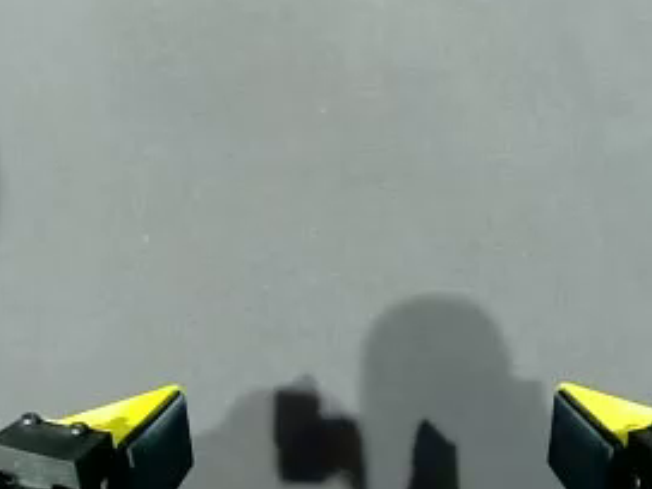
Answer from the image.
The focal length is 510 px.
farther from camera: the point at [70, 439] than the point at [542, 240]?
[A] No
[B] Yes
A

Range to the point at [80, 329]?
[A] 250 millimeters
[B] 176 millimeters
A

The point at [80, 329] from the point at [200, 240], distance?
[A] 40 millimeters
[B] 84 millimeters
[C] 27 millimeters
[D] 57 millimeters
B

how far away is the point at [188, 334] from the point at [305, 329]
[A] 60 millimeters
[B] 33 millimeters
A

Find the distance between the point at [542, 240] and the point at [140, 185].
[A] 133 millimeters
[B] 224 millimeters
B

